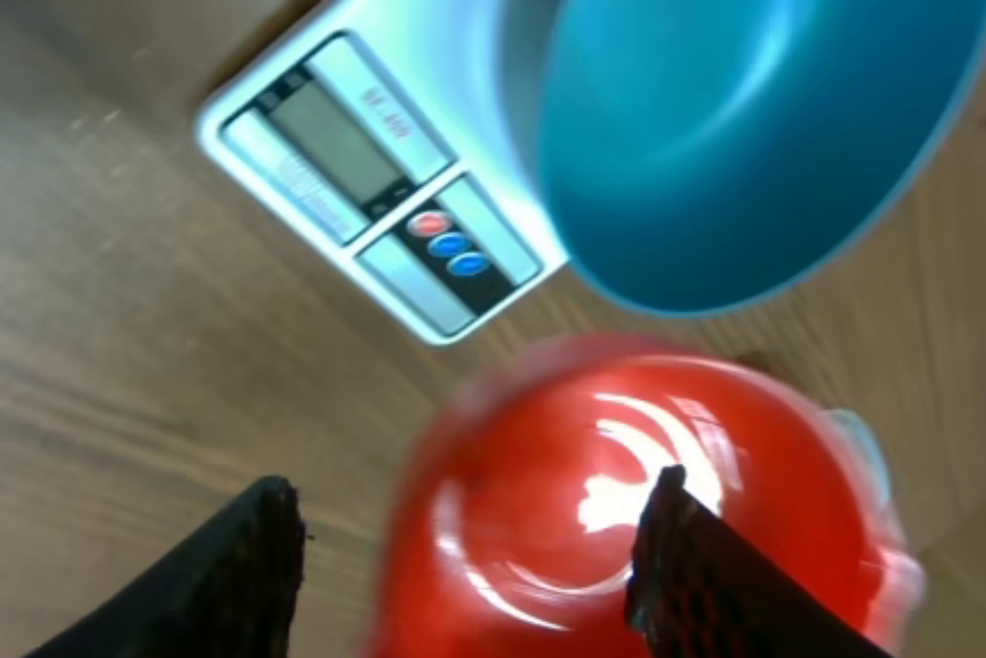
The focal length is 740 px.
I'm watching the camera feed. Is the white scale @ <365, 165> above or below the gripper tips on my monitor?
above
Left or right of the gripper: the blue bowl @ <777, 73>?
right
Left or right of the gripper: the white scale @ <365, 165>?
left
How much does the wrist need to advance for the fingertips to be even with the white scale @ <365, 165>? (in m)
roughly 0.182 metres
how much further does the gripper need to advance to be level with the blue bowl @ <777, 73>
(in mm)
roughly 217 millimetres
